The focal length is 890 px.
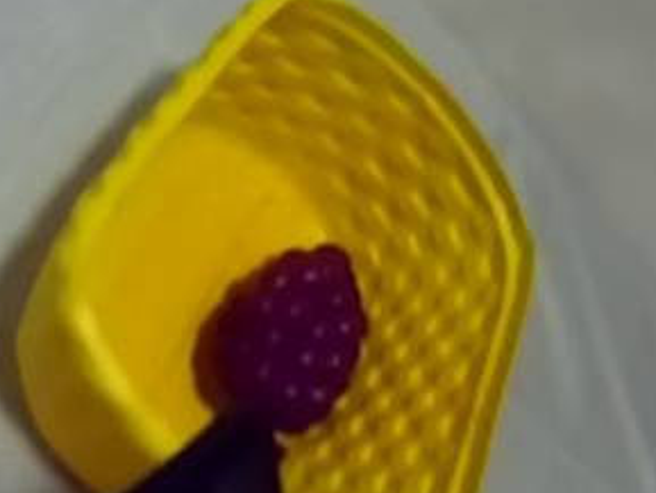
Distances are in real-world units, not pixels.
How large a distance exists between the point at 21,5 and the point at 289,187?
6.20 inches

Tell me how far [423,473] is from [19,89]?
0.761ft

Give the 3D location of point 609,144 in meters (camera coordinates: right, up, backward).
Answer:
(0.205, 0.075, -0.620)

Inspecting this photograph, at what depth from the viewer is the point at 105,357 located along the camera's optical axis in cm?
23.7

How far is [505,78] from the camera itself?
0.608m

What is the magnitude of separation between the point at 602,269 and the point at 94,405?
0.470m

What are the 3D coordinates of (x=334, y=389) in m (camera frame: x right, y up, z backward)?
(0.002, -0.060, -0.369)

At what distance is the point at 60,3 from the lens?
15.33 inches

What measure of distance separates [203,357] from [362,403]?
0.240 ft

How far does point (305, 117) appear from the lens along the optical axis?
405 millimetres

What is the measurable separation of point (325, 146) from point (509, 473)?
0.713 ft

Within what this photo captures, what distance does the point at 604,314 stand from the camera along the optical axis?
61.0 centimetres

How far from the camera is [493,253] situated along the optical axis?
0.400m

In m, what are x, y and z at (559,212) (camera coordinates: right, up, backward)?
(0.164, 0.024, -0.612)

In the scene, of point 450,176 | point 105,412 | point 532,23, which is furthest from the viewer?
point 532,23

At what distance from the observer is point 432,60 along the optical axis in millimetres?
568

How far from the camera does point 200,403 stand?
1.210ft

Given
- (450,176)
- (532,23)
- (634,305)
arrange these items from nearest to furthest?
(450,176), (532,23), (634,305)

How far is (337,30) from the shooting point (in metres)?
0.361

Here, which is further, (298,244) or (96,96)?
(298,244)

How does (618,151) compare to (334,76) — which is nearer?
(334,76)

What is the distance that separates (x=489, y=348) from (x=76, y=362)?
19.1 centimetres

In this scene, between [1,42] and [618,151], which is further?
[618,151]
